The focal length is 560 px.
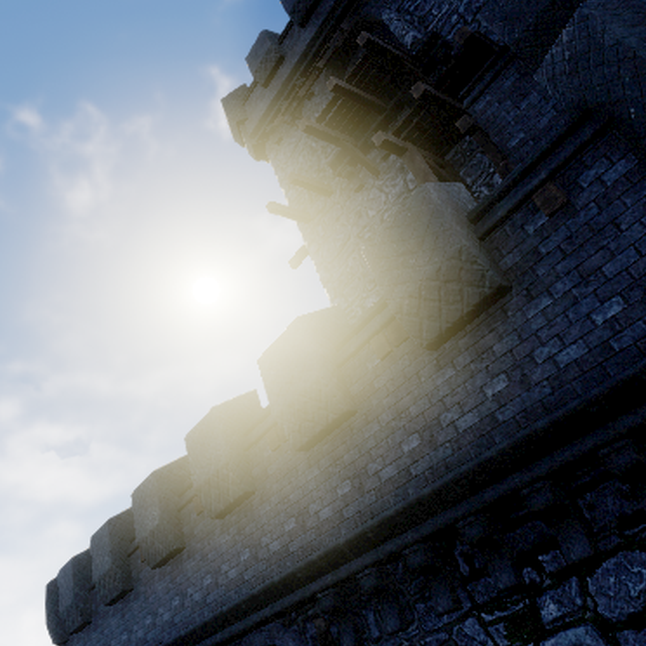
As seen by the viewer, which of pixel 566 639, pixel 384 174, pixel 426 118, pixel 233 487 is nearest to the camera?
pixel 566 639

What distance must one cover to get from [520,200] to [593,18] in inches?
78.4

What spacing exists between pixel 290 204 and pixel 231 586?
12862mm

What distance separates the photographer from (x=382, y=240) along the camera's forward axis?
320 inches

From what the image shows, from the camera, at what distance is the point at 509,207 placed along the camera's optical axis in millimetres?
7222

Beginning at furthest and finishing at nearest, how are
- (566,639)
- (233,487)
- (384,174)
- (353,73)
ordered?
(384,174), (353,73), (233,487), (566,639)

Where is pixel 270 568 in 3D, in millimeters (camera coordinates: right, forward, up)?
(-986, 9840, -4284)

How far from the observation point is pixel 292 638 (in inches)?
385

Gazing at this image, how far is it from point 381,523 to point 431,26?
1350cm

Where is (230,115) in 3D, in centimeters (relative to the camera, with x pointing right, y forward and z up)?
(-382, 2180, 838)

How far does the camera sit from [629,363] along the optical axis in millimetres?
6125

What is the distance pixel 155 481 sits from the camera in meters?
12.5

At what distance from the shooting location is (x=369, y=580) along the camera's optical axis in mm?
8362

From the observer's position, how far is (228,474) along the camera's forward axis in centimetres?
1043

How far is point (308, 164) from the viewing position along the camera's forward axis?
19.1m

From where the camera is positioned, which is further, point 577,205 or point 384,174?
point 384,174

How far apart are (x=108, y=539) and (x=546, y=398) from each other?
11.9 meters

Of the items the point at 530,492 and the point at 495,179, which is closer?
the point at 530,492

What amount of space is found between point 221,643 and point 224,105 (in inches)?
752

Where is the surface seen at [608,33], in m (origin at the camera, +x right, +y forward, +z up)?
(2.85, 6.06, 2.96)

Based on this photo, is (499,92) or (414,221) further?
(499,92)

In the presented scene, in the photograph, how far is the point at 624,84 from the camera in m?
6.12

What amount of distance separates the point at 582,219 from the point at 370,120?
35.8 ft
